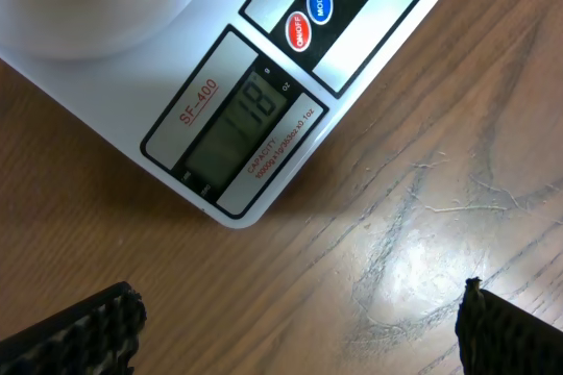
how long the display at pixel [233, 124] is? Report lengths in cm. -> 5.1
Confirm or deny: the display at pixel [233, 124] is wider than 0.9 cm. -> Yes.
